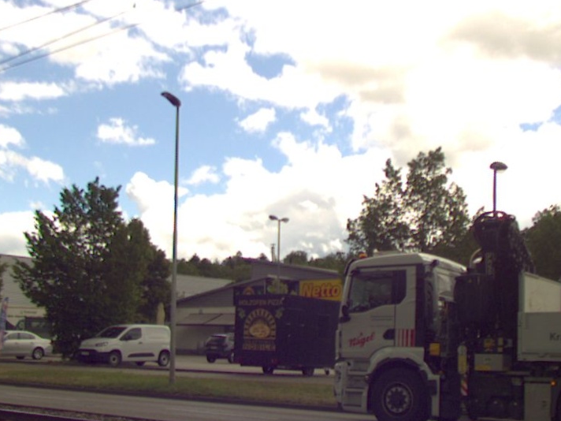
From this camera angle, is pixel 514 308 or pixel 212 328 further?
pixel 212 328

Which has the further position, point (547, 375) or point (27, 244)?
point (27, 244)

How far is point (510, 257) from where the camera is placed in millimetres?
14098

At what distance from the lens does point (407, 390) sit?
1316 cm

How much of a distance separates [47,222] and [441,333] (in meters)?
26.1

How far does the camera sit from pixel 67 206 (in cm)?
3514

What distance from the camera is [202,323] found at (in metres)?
59.4

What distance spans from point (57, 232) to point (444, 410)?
25.4m

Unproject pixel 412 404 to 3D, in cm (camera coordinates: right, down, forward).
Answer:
(237, 337, 1392)

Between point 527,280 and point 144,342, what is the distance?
23.6 meters

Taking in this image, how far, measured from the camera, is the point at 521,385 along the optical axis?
39.5 feet

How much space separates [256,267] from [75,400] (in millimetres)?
44704

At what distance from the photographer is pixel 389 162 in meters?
26.6

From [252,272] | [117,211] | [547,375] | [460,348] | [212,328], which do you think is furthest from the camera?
[252,272]

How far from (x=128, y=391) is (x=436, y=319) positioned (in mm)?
11789

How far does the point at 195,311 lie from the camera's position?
62.0 metres

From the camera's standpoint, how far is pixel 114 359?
3210 centimetres

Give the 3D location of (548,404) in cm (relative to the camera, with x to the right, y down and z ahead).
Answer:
(407, 286, 1186)

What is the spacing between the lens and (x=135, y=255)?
3493 centimetres

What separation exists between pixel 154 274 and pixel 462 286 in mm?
49495

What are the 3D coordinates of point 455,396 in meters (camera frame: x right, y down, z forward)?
(2.80, 2.89, 12.46)

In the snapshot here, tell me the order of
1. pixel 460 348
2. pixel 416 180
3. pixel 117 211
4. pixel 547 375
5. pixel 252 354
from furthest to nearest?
pixel 117 211
pixel 252 354
pixel 416 180
pixel 460 348
pixel 547 375

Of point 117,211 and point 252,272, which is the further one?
point 252,272
